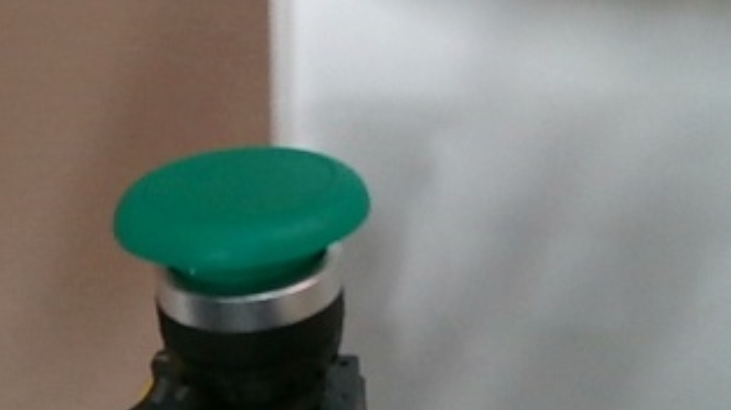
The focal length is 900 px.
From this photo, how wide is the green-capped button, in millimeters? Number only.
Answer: 37
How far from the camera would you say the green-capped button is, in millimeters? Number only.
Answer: 132
